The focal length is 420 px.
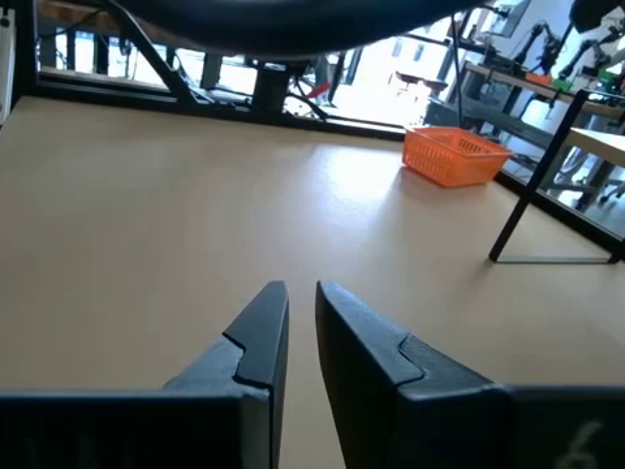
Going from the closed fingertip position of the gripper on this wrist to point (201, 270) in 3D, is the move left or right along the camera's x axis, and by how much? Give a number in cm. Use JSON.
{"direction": "left", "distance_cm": 8.8}

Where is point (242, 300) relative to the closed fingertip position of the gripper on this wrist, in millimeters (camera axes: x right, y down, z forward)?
(-52, 30, 199)

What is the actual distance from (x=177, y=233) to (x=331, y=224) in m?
0.166

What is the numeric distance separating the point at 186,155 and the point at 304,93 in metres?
0.309

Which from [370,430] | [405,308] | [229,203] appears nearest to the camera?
[370,430]

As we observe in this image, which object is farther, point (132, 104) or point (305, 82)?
point (305, 82)

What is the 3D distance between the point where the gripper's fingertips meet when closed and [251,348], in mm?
42

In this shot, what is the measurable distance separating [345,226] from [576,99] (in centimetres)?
23.7

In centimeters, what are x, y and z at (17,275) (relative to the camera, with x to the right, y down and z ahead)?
(-19.5, 2.7, 26.2)

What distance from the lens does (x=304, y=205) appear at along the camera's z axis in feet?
1.556

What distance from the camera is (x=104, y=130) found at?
505 millimetres

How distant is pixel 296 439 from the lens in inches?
8.86

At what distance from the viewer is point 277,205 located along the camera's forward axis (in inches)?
17.99

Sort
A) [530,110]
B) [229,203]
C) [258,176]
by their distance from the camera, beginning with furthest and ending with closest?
[530,110]
[258,176]
[229,203]

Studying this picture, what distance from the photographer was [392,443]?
6.3cm

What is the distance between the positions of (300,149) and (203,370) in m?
0.594

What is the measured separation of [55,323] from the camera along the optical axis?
0.239 meters

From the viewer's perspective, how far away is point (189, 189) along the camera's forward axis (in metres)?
0.431

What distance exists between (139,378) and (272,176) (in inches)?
13.15

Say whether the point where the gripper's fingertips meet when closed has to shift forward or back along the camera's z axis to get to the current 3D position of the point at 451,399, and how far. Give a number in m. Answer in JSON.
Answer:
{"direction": "back", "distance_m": 0.060}

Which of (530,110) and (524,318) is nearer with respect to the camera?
(524,318)

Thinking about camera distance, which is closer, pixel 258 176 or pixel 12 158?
pixel 12 158

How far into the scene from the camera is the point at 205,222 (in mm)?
387

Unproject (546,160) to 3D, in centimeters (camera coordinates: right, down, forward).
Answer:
(22.1, -7.0, 42.2)

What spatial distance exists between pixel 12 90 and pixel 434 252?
1.859 feet

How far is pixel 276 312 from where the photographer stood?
0.084 m

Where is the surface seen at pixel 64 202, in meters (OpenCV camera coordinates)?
(-0.216, -0.028, 0.349)
